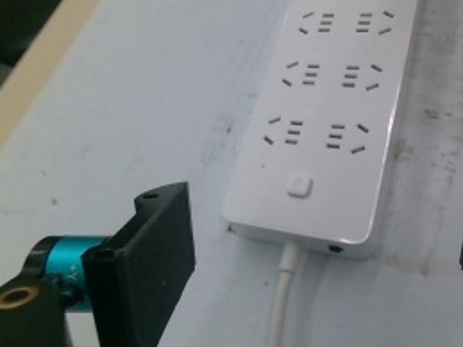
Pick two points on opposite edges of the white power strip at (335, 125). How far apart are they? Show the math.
True size: about 8.7 cm
Opposite edges: (253, 111), (392, 136)
Apparent size = sqrt((392 - 253)^2 + (136 - 111)^2) = 141 px
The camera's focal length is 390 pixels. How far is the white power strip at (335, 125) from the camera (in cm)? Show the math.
Distance = focal length * true size / apparent size = 390 * 8.7 / 141 = 24.1 cm
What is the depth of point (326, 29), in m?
0.257
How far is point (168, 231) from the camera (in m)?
0.092
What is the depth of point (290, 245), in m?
0.209
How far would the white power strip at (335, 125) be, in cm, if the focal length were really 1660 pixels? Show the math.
Distance = focal length * true size / apparent size = 1660 * 8.7 / 141 = 102.4 cm
